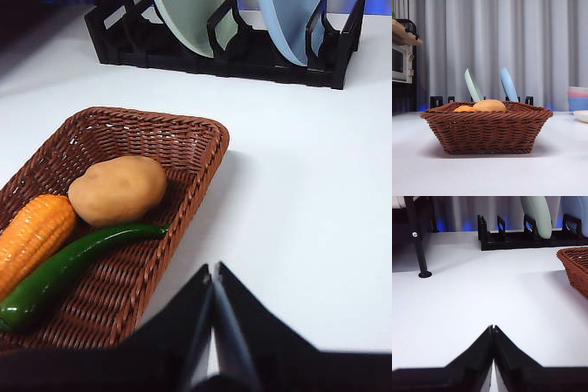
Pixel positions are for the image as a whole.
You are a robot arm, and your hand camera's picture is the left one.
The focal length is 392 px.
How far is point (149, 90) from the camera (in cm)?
60.6
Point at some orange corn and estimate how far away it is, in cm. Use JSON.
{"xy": [15, 259], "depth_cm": 33.2}
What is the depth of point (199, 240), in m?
0.396
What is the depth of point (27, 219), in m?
0.350
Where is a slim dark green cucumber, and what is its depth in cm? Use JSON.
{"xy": [71, 270], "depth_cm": 33.7}
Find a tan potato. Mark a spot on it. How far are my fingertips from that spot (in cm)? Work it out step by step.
Where the fingertips would meet: pixel (213, 273), depth: about 13.4 cm
Tan potato: pixel (117, 190), depth: about 35.5 cm
Forward = object depth - fingertip depth = 35.5 - 13.4 = 22.1 cm
Right of the fingertips: about -8.7 cm
Down from the fingertips: about -3.2 cm
Straight-line distance = sqrt(forward^2 + right^2 + down^2) = sqrt(22.1^2 + (-8.7)^2 + (-3.2)^2) = 24.0 cm
